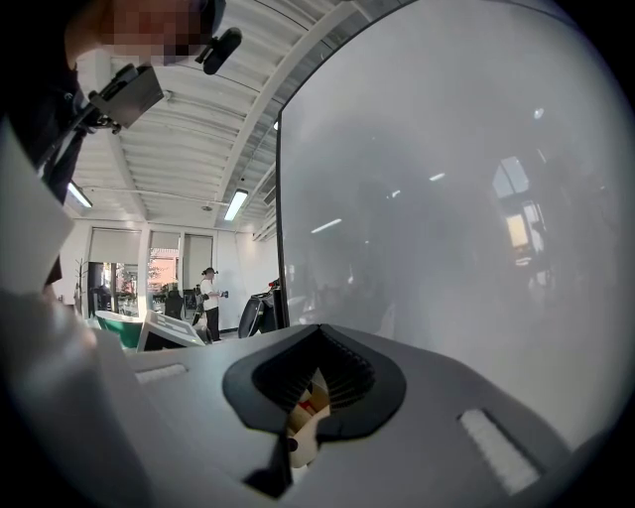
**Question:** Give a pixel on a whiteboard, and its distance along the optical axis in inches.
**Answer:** x=446, y=198, 4.2 in

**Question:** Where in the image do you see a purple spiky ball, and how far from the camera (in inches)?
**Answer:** This image doesn't seem to have a purple spiky ball in it.

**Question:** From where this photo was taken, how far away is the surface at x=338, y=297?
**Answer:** 7.7 in

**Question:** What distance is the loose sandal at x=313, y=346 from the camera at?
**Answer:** I can't find the loose sandal in this picture.

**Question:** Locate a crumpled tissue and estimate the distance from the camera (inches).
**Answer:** The camera can't see the crumpled tissue from here.

